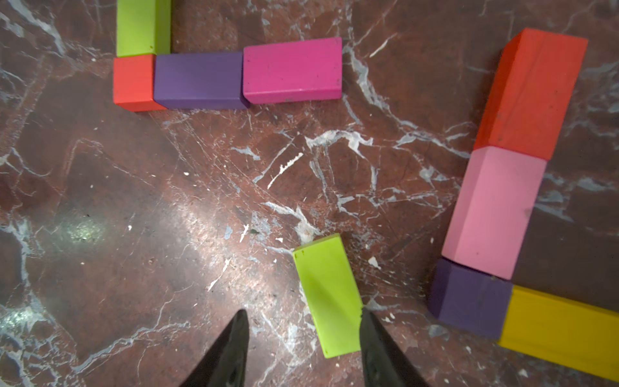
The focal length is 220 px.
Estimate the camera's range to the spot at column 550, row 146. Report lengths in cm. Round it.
11 cm
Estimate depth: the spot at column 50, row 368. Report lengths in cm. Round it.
17 cm
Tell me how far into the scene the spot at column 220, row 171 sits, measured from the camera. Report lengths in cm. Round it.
15 cm
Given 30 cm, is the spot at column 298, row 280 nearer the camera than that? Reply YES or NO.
YES
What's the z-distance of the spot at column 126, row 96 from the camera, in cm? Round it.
15 cm
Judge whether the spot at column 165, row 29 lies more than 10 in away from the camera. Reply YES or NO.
NO
